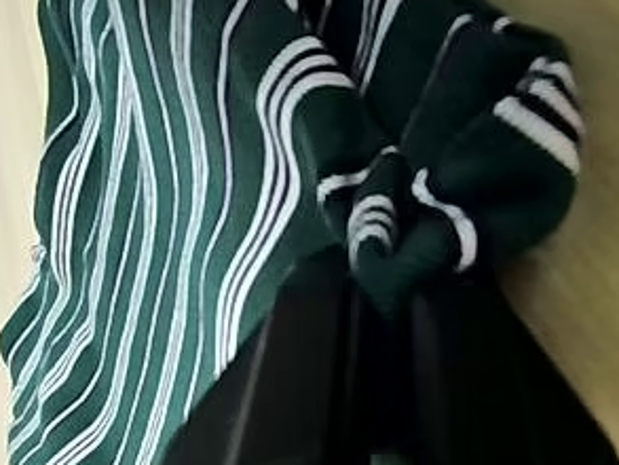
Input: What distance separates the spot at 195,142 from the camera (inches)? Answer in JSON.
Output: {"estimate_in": 5.7}
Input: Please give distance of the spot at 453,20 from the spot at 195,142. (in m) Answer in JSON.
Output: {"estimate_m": 0.071}
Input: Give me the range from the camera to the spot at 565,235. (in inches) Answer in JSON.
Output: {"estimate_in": 3.3}
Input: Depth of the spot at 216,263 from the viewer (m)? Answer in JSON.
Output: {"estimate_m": 0.142}
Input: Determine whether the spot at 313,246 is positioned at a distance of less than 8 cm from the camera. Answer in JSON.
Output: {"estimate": false}
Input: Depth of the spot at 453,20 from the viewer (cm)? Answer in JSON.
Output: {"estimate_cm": 9.3}
